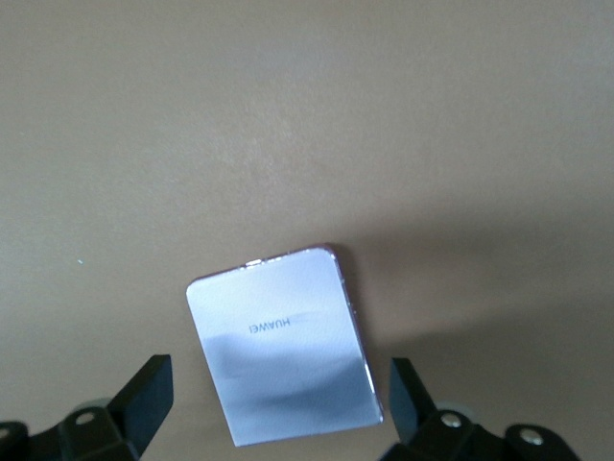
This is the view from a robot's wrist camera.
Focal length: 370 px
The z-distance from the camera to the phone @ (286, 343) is 0.172 metres.
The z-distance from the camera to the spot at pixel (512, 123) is 0.163 metres.
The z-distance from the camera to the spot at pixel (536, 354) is 0.169 metres.
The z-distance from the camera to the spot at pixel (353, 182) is 0.176 metres.
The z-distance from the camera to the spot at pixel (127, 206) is 0.196 metres.
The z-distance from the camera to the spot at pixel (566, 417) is 0.169 metres.
